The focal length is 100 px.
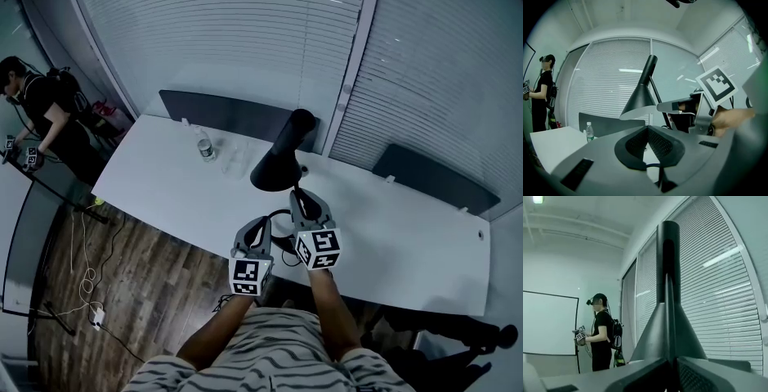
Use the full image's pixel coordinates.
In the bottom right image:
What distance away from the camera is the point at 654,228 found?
1.315m

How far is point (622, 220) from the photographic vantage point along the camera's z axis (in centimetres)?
227.6

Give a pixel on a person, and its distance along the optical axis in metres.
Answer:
(601, 334), 1.210 metres

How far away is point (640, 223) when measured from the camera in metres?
1.920

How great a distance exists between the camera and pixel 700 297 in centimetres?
52.9

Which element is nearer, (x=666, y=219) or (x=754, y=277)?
(x=754, y=277)

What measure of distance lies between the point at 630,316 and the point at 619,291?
2.019 ft

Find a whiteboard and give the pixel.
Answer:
[543, 324]

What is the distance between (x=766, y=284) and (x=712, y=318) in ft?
0.994

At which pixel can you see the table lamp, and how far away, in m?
(668, 273), 0.143 m

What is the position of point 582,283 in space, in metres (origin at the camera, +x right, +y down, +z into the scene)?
(-1.323, -0.240, 2.144)

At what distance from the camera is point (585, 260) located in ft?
7.703

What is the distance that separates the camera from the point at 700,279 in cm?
55.2

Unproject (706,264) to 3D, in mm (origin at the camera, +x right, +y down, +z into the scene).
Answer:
(347, -181, 524)

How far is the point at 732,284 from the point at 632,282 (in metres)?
1.675

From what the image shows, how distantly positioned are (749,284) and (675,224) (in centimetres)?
42.2

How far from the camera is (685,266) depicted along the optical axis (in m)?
0.687

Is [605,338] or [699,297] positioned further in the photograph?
[605,338]

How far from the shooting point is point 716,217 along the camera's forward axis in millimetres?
499

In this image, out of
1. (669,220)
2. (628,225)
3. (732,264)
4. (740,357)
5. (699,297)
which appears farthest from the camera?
(628,225)
